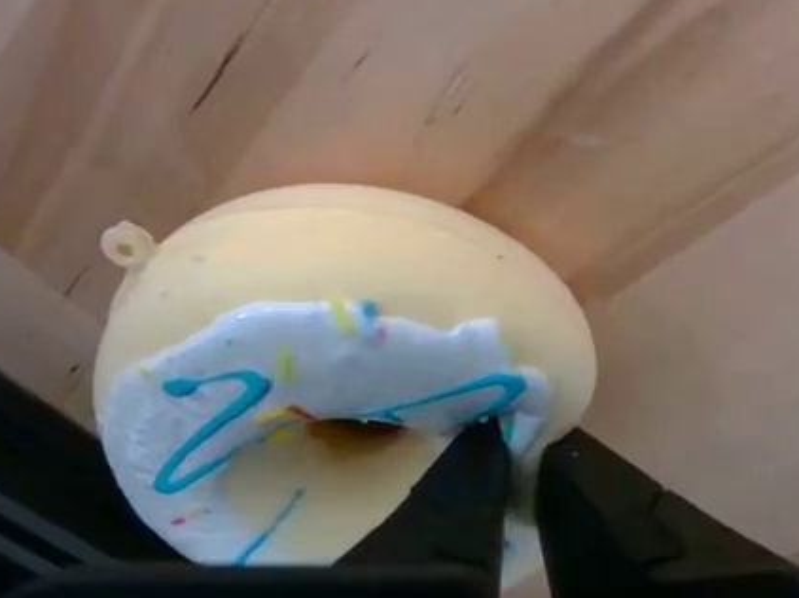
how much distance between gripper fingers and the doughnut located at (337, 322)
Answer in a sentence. The gap from the gripper tips to the doughnut located at (337, 322) is around 4.7 cm.
